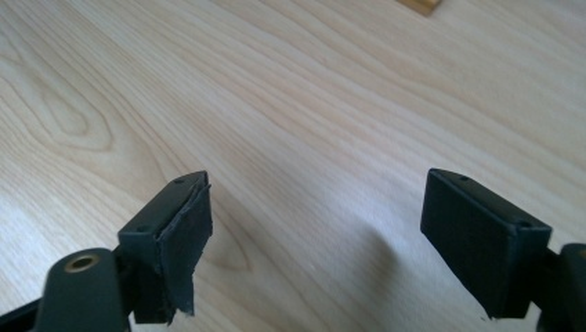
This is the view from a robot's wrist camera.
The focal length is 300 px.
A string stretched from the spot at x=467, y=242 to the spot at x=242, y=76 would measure 11.9 cm.
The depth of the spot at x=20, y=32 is 15.0 cm.
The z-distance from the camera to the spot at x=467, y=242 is 7.5 cm.
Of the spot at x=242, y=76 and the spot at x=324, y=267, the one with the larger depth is the spot at x=242, y=76.
